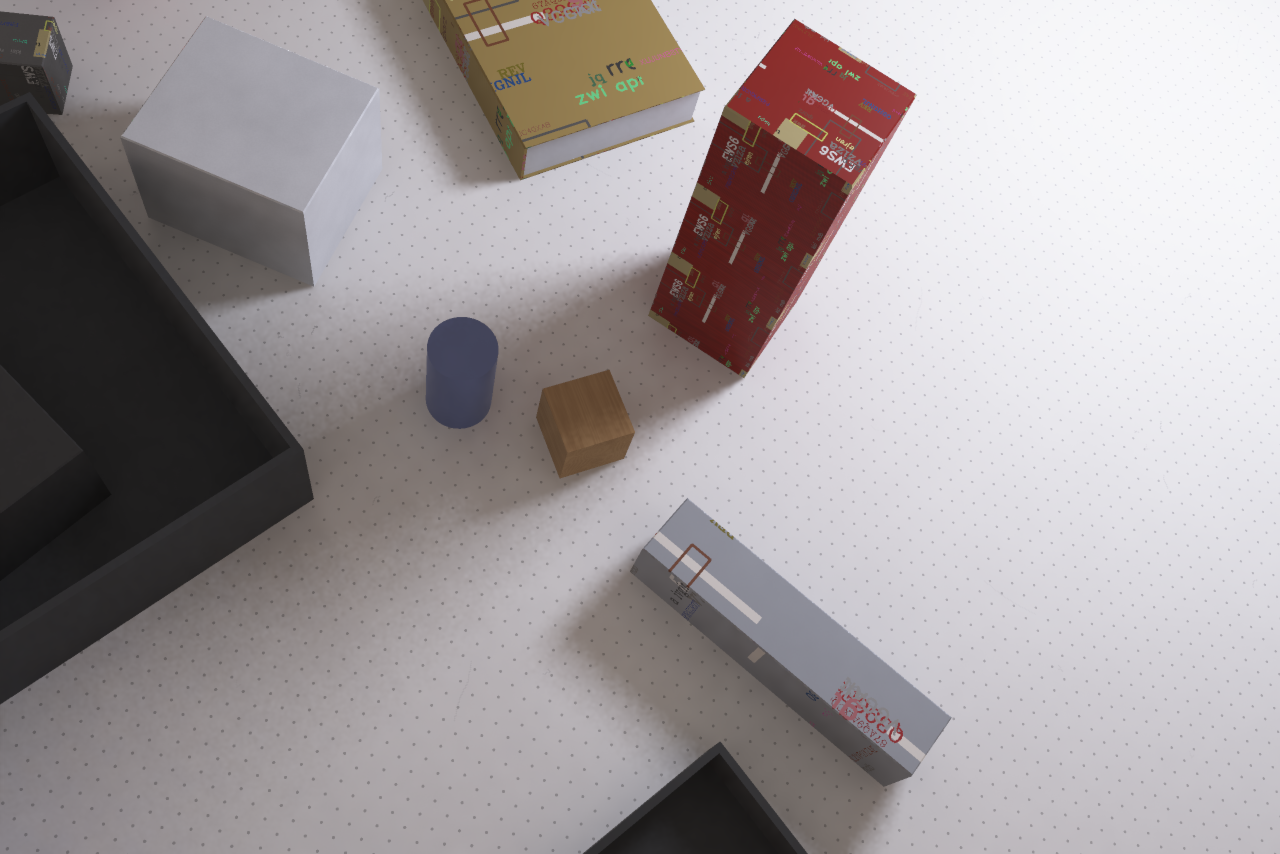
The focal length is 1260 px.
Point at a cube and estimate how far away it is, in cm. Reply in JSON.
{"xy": [584, 423], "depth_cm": 70.4}
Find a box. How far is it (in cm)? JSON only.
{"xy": [790, 645], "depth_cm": 67.0}
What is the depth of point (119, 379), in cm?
70.8
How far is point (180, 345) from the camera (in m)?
0.722
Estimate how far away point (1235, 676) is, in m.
0.755
